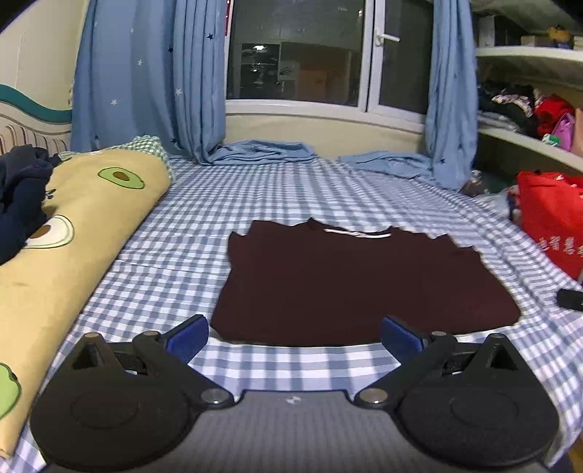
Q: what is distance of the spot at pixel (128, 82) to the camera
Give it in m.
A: 1.017 metres.
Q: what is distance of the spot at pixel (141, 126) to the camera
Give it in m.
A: 1.177 metres.
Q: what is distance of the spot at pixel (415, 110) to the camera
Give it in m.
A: 1.395 metres.
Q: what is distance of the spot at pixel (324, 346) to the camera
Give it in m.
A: 0.340 metres.
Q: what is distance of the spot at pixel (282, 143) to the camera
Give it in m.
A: 1.346 metres.
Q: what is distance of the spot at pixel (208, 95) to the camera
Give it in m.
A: 1.046 metres.
